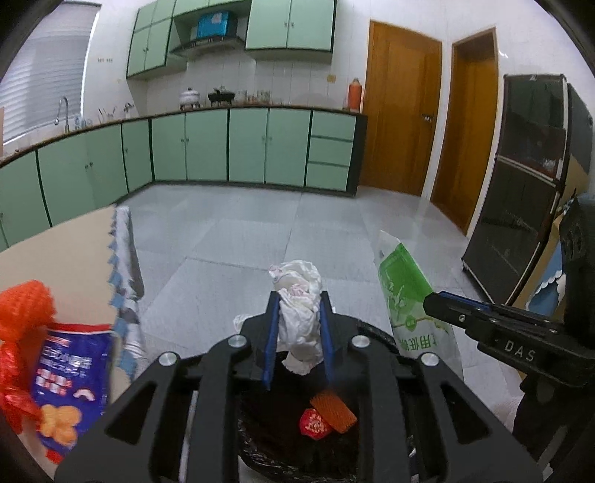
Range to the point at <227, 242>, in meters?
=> 1.225 meters
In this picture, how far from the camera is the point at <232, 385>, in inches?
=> 2.4 inches
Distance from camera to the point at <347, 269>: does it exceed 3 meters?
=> Nope
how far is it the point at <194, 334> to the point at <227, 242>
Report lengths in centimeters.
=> 63.0 centimeters
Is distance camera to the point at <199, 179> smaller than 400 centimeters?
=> Yep
